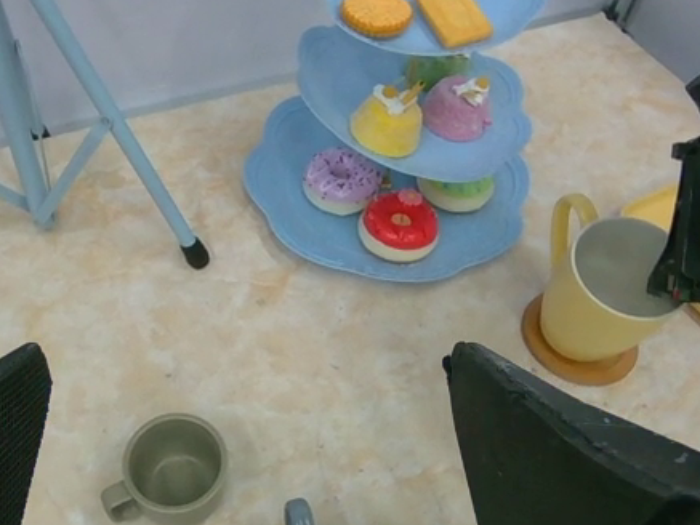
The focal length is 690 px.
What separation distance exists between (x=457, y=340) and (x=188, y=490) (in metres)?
0.246

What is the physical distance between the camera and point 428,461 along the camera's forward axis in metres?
0.509

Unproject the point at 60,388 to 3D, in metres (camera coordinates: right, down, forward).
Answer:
(-0.220, 0.096, 0.499)

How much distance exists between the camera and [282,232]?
0.603 m

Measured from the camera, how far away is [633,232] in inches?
20.53

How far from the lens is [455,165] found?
55.3cm

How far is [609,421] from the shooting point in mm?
105

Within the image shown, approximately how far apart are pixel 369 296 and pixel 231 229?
0.454 ft

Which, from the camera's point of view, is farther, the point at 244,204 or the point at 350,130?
the point at 244,204

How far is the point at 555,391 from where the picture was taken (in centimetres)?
11.9

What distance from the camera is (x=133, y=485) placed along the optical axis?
41.4cm

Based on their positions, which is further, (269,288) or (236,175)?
(236,175)

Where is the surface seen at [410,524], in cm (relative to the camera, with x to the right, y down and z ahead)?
(4.0, 17.8, 47.7)

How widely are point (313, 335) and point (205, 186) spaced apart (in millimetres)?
190

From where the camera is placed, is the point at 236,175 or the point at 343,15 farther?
the point at 236,175

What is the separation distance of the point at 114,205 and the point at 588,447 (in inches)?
23.12

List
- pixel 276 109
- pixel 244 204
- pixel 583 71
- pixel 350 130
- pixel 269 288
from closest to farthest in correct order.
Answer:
1. pixel 350 130
2. pixel 269 288
3. pixel 244 204
4. pixel 276 109
5. pixel 583 71

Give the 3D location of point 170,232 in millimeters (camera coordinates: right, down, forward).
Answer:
(-162, -27, 608)

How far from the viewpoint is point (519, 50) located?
2.767 feet

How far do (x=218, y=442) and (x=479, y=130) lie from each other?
32.3 centimetres

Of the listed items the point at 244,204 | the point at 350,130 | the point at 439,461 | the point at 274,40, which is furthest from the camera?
the point at 274,40

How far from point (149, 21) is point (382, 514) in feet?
1.659

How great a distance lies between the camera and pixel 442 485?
1.636ft
